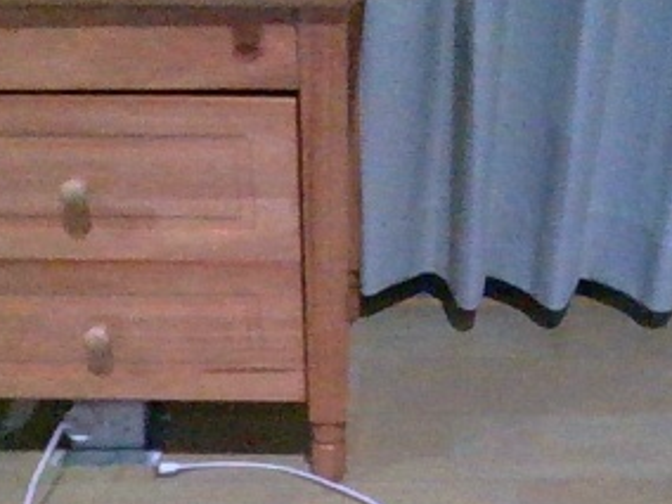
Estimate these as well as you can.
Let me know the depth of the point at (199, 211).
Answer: around 0.858 m
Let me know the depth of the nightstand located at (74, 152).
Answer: around 0.839 m
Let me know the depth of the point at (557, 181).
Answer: around 1.176 m
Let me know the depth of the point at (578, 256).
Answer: around 1.217 m
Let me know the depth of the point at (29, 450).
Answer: around 1.049 m
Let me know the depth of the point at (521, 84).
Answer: around 1.136 m
